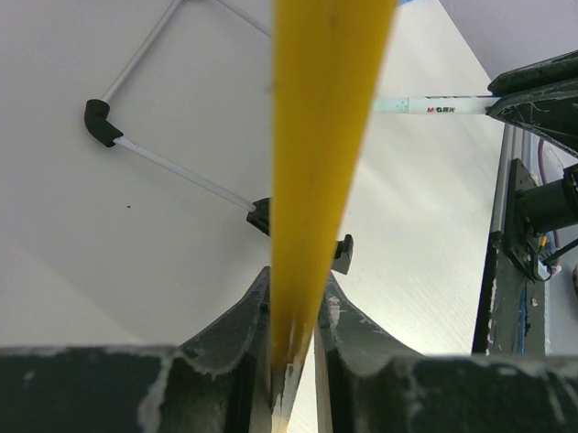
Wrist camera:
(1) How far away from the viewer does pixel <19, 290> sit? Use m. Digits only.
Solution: 0.165
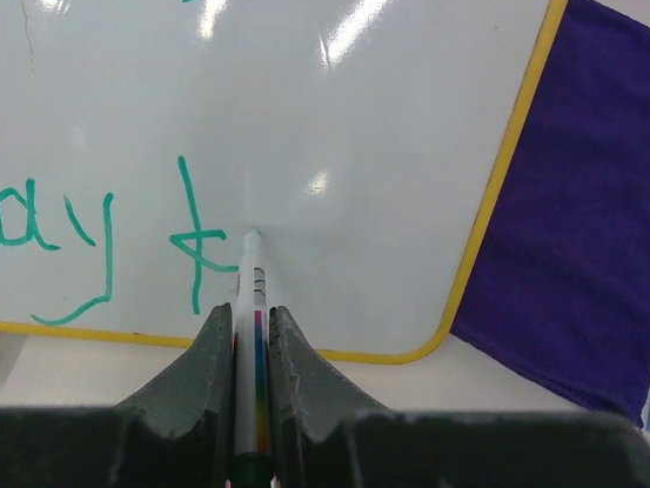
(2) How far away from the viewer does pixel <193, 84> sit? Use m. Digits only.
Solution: 0.197
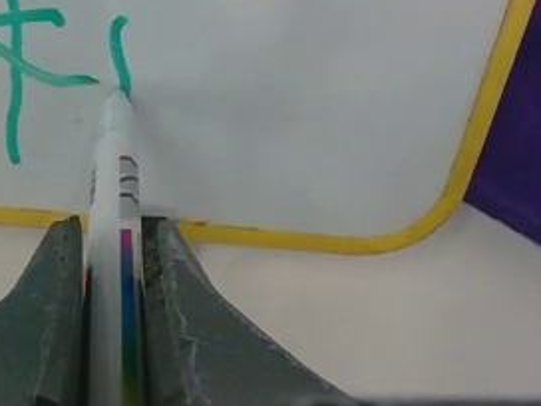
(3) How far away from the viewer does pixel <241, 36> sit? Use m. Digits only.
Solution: 0.222
